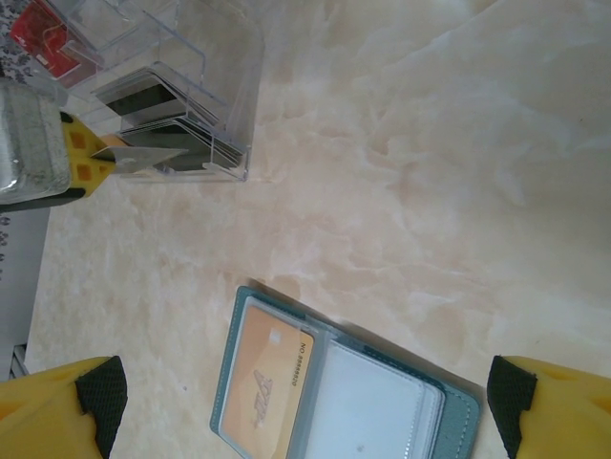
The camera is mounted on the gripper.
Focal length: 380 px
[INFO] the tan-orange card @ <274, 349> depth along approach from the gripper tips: 10.1 centimeters
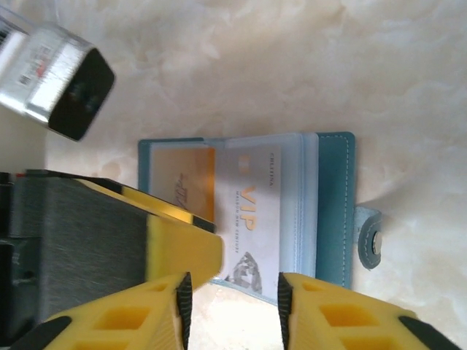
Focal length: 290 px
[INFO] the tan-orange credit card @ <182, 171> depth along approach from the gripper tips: 12.2 centimeters
